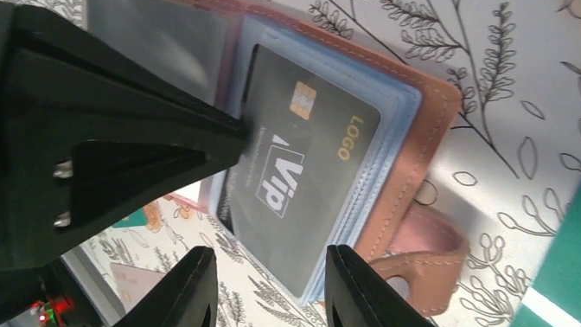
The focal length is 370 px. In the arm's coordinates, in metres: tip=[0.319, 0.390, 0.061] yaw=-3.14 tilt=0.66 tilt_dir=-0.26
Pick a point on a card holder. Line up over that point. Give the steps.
Card holder: at (405, 230)
Going straight down, the gripper lands at: (342, 210)
Gap right in the image ≈ 0.017 m
Gap up in the image ≈ -0.007 m
Image right, in the arm's axes = (cos(yaw), sin(yaw)) = (cos(-3.14), sin(-3.14)) = (-1.000, -0.002)
Image up, in the arm's axes = (-sin(yaw), cos(yaw)) = (0.002, -1.000)
Move = gap right * image right + gap up * image up = 0.017 * (-1.000, -0.002) + (-0.007) * (0.002, -1.000) = (-0.017, 0.007) m
New position = tip + move = (0.319, 0.390) + (-0.017, 0.007) = (0.302, 0.397) m
Length of the move = sqrt((-0.017)^2 + 0.007^2) = 0.018 m
Already lined up (within 0.02 m)? 0.018 < 0.02, so yes
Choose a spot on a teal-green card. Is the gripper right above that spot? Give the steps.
Teal-green card: at (578, 297)
Going straight down, the gripper lands at: (342, 210)
Gap right in the image ≈ 0.063 m
Gap up in the image ≈ -0.012 m
Image right, in the arm's axes = (cos(yaw), sin(yaw)) = (cos(-3.14), sin(-3.14)) = (-1.000, -0.002)
Image up, in the arm's axes = (-sin(yaw), cos(yaw)) = (0.002, -1.000)
Move = gap right * image right + gap up * image up = 0.063 * (-1.000, -0.002) + (-0.012) * (0.002, -1.000) = (-0.063, 0.012) m
New position = tip + move = (0.319, 0.390) + (-0.063, 0.012) = (0.256, 0.402) m
Length of the move = sqrt((-0.063)^2 + 0.012^2) = 0.064 m
Lined up (within 0.02 m)? 0.064 >= 0.02, so no
